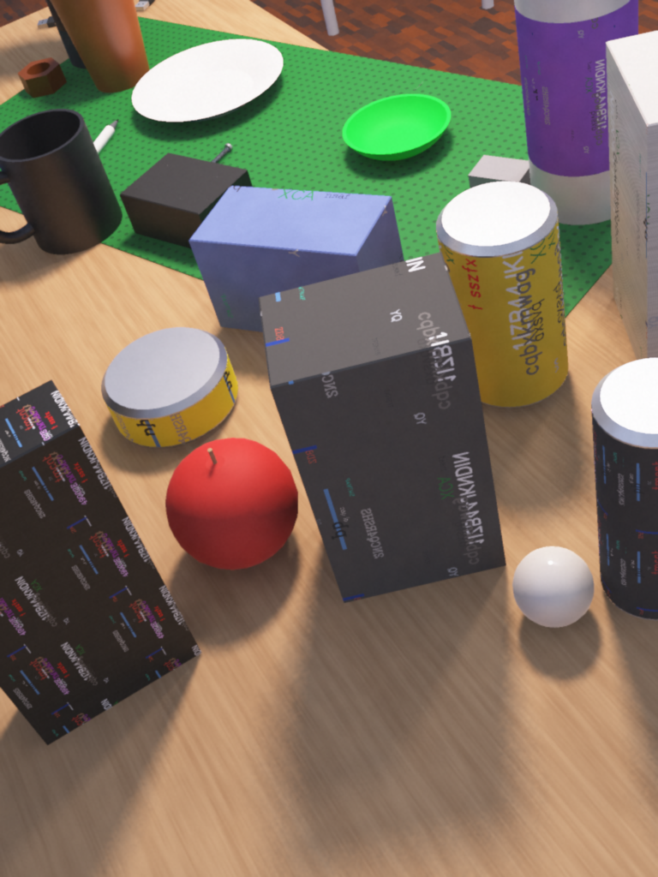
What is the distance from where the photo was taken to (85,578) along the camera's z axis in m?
0.50

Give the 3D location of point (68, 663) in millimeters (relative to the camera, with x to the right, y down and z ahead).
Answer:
(-128, 111, 531)

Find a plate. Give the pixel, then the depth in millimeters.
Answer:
[207,80], 1025 millimeters

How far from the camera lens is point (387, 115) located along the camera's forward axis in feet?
2.95

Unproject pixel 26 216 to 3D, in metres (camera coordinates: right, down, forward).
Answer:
(-0.242, -0.178, 0.863)

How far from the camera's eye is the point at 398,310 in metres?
0.48

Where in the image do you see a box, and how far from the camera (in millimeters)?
[288, 245], 684 millimeters

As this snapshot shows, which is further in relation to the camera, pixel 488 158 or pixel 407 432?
pixel 488 158

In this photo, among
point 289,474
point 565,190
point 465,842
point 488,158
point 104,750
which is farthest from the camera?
point 488,158

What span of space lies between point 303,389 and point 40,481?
0.12 metres

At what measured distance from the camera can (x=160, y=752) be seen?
0.54 meters

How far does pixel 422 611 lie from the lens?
56.6cm

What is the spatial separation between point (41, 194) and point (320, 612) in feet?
1.44

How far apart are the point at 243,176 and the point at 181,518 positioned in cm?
35.4

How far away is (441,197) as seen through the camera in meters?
0.82

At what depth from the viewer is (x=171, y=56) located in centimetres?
108.8

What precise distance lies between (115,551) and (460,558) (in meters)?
0.18

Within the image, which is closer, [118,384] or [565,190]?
[118,384]

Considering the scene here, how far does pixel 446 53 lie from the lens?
2.48 m
